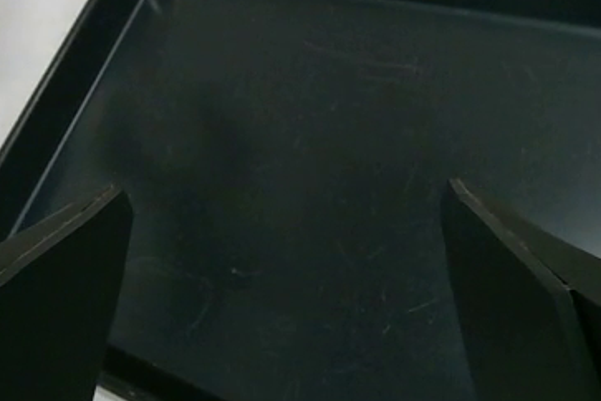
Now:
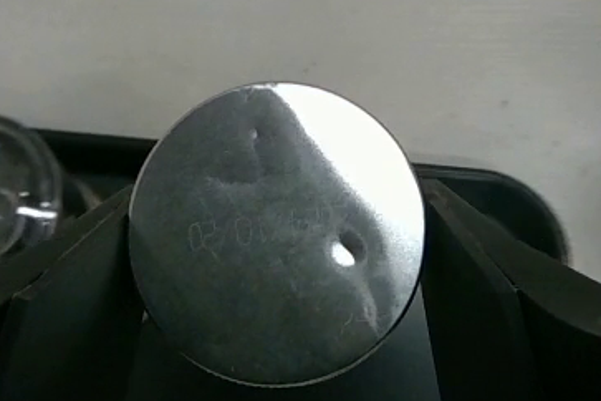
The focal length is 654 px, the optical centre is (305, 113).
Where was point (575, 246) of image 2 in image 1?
out of view
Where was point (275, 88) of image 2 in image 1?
out of view
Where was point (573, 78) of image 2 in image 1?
out of view
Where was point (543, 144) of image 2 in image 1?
out of view
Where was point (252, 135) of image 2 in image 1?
out of view
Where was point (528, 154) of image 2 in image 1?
out of view
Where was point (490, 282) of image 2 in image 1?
on the gripper
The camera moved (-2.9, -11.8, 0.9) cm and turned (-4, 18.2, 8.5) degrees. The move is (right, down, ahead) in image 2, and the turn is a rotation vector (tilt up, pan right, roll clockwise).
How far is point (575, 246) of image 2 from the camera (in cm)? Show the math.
Match in image 1: out of view, so can't triangulate
Estimated depth ≈ 30.0 cm
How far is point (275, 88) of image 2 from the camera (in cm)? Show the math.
Match in image 1: out of view, so can't triangulate
Estimated depth ≈ 12.9 cm
